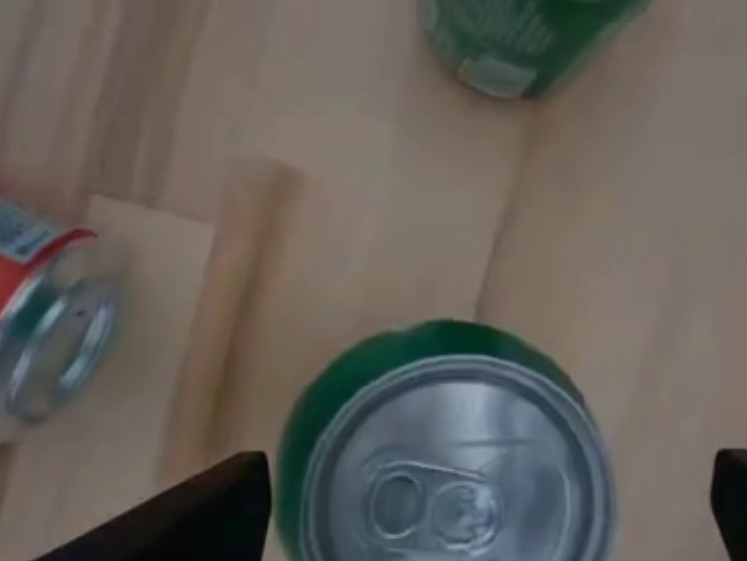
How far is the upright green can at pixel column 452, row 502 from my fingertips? About 0.007 meters straight-line.
